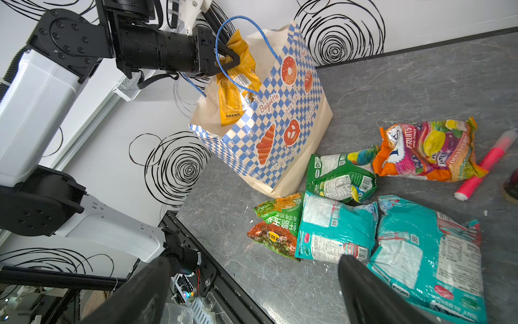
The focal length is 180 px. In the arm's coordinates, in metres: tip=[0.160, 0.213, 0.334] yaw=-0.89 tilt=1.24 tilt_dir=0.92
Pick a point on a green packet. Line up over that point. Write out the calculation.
Green packet: pixel (340, 174)
Going straight down, the gripper lands at: (360, 303)
Offset right in the image: about 0.042 m (measured parallel to the ground, though from here the point appears left of the landing spot)
Offset up in the image: about 0.195 m
Image right, in the arm's axes = (cos(yaw), sin(yaw)) = (cos(-0.89), sin(-0.89)) = (0.629, -0.777)
Image up, in the arm's axes = (-sin(yaw), cos(yaw)) = (0.777, 0.629)
Move = offset right * image right + offset up * image up = 0.042 * (0.629, -0.777) + 0.195 * (0.777, 0.629) = (0.178, 0.090) m
Target = tip + move = (0.160, 0.213) + (0.178, 0.090) = (0.338, 0.303) m
Length of the move = sqrt(0.178^2 + 0.090^2) = 0.199 m
Already lined up (within 0.02 m)? 0.199 >= 0.02, so no
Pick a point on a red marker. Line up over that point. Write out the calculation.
Red marker: pixel (468, 186)
Going straight down, the gripper lands at: (360, 303)
Offset right in the image: about 0.210 m
Offset up in the image: about 0.130 m
Image right, in the arm's axes = (cos(yaw), sin(yaw)) = (cos(-0.89), sin(-0.89)) = (0.629, -0.777)
Image up, in the arm's axes = (-sin(yaw), cos(yaw)) = (0.777, 0.629)
Move = offset right * image right + offset up * image up = 0.210 * (0.629, -0.777) + 0.130 * (0.777, 0.629) = (0.233, -0.081) m
Target = tip + move = (0.160, 0.213) + (0.233, -0.081) = (0.393, 0.132) m
Length of the move = sqrt(0.233^2 + (-0.081)^2) = 0.247 m
Already lined up (within 0.02 m)? 0.247 >= 0.02, so no
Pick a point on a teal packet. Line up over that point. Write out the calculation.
Teal packet: pixel (337, 228)
Going straight down, the gripper lands at: (360, 303)
Offset right in the image: about 0.006 m (measured parallel to the ground, though from here the point appears left of the landing spot)
Offset up in the image: about 0.097 m
Image right, in the arm's axes = (cos(yaw), sin(yaw)) = (cos(-0.89), sin(-0.89)) = (0.629, -0.777)
Image up, in the arm's axes = (-sin(yaw), cos(yaw)) = (0.777, 0.629)
Move = offset right * image right + offset up * image up = 0.006 * (0.629, -0.777) + 0.097 * (0.777, 0.629) = (0.079, 0.056) m
Target = tip + move = (0.160, 0.213) + (0.079, 0.056) = (0.239, 0.269) m
Length of the move = sqrt(0.079^2 + 0.056^2) = 0.097 m
Already lined up (within 0.02 m)? 0.097 >= 0.02, so no
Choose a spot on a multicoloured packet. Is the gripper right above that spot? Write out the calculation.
Multicoloured packet: pixel (429, 150)
Going straight down, the gripper lands at: (360, 303)
Offset right in the image: about 0.191 m
Offset up in the image: about 0.196 m
Image right, in the arm's axes = (cos(yaw), sin(yaw)) = (cos(-0.89), sin(-0.89)) = (0.629, -0.777)
Image up, in the arm's axes = (-sin(yaw), cos(yaw)) = (0.777, 0.629)
Move = offset right * image right + offset up * image up = 0.191 * (0.629, -0.777) + 0.196 * (0.777, 0.629) = (0.272, -0.025) m
Target = tip + move = (0.160, 0.213) + (0.272, -0.025) = (0.432, 0.188) m
Length of the move = sqrt(0.272^2 + (-0.025)^2) = 0.273 m
Lined up (within 0.02 m)? 0.273 >= 0.02, so no
